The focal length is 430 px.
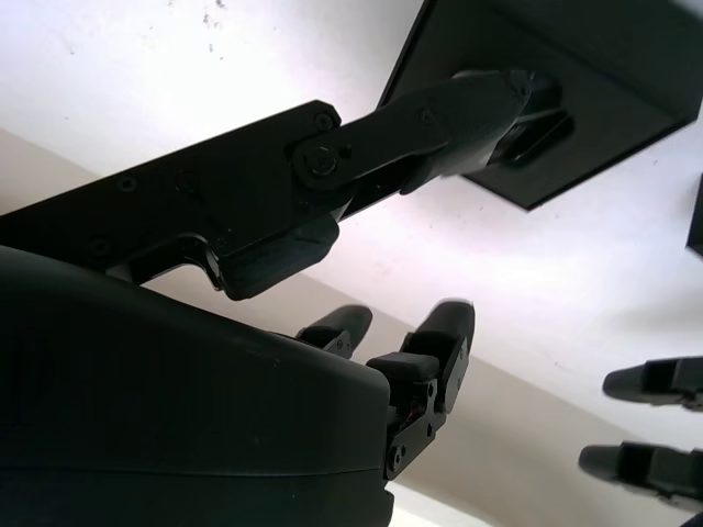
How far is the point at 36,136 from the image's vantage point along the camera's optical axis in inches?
24.29

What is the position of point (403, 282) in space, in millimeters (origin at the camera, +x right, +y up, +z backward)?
(50, -22, -512)

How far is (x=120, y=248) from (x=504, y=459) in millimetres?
921

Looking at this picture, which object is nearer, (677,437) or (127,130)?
(127,130)

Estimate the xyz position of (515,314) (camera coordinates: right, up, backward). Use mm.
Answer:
(160, -52, -445)

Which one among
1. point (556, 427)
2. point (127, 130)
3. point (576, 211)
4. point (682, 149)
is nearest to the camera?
point (682, 149)

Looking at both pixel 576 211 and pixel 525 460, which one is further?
pixel 525 460

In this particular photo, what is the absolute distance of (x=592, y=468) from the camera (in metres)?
0.253

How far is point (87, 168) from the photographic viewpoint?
0.654 m

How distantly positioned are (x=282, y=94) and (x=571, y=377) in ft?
1.655

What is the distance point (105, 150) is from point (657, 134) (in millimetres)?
581

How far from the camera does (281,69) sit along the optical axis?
0.248 m

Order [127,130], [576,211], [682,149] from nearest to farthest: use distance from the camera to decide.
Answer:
[682,149] < [576,211] < [127,130]

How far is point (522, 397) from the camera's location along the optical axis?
76.0 centimetres

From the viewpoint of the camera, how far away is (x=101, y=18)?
28.2cm

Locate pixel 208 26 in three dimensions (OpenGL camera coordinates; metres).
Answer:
(-0.087, 0.135, -0.243)

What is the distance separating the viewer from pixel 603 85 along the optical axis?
131 mm

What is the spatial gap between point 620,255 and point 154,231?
284 millimetres

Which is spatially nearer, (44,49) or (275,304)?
(44,49)

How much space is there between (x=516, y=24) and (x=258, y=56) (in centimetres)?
16.7

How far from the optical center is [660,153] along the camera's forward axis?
19.1cm

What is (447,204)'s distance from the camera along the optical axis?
305mm

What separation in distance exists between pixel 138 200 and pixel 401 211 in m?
0.280
